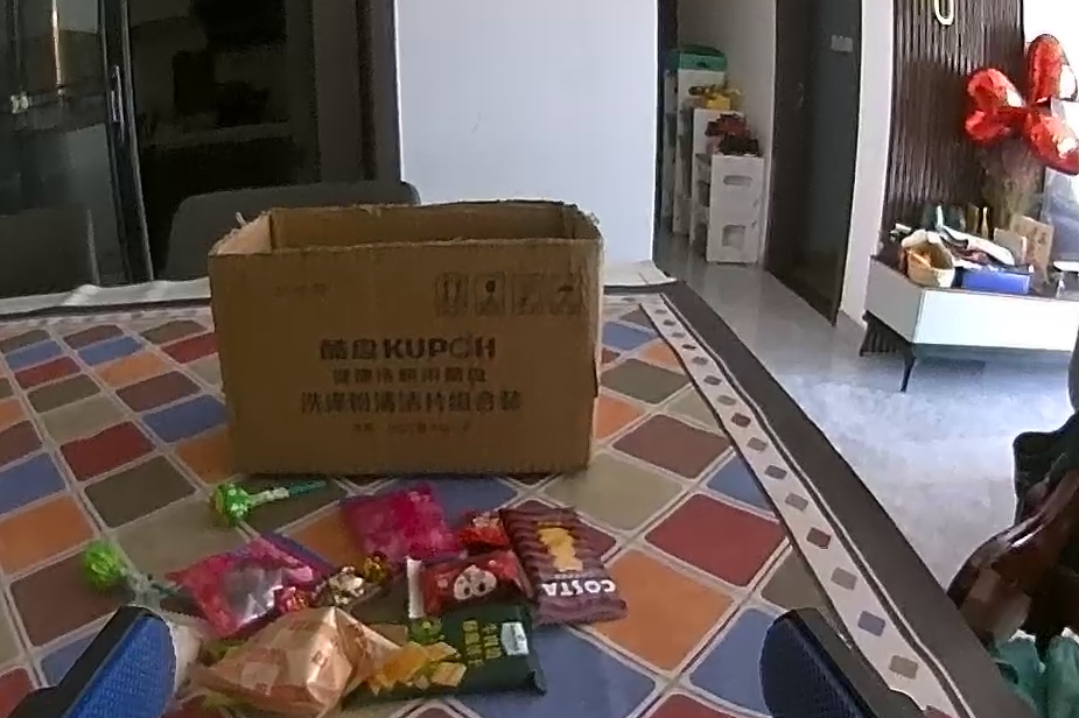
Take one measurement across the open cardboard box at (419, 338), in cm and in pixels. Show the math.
Actual span ≈ 22.9 cm
Endpoints: (216, 340), (599, 338)
Span in pixels = sqrt((599 - 216)^2 + (340 - 338)^2) = 383 px
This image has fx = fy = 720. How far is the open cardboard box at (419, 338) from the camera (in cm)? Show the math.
Depth = focal length * actual span / span in pixels = 720 * 22.9 / 383 = 43.0 cm
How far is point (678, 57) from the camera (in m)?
3.87
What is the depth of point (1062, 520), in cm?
42.2
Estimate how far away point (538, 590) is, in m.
0.34
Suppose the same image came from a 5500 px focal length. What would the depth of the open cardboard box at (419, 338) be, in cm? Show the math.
Depth = focal length * actual span / span in pixels = 5500 * 22.9 / 383 = 328.9 cm
